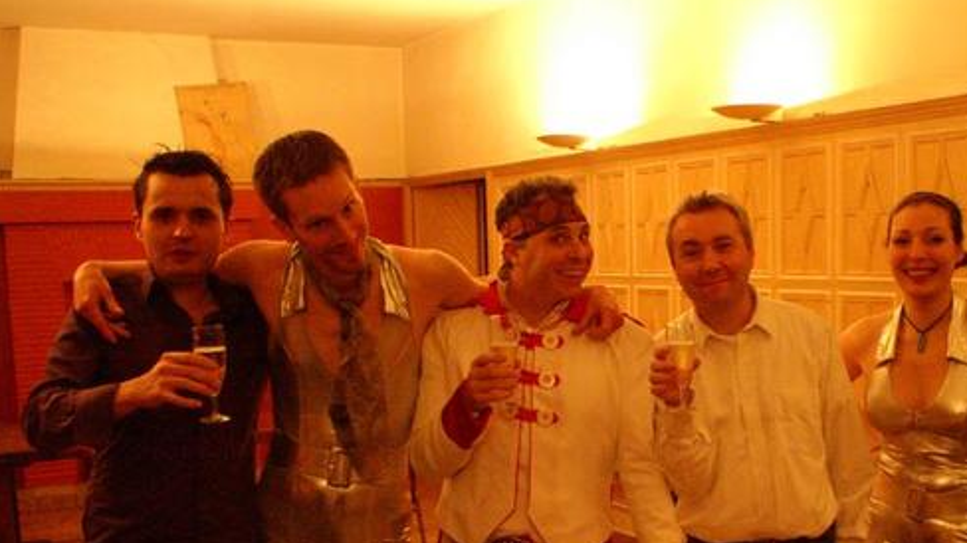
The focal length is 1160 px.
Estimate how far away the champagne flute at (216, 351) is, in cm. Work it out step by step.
Edges: (209, 322), (212, 424)
Real size ~ 18.1 cm
Size in pixels = sqrt((212 - 209)**2 + (424 - 322)**2) = 102 px
Depth = focal length * real size / size in pixels = 1160 * 18.1 / 102 = 205.8 cm
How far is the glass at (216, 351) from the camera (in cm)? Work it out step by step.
Edges: (209, 322), (212, 424)
Real size ~ 18.1 cm
Size in pixels = sqrt((212 - 209)**2 + (424 - 322)**2) = 102 px
Depth = focal length * real size / size in pixels = 1160 * 18.1 / 102 = 205.8 cm
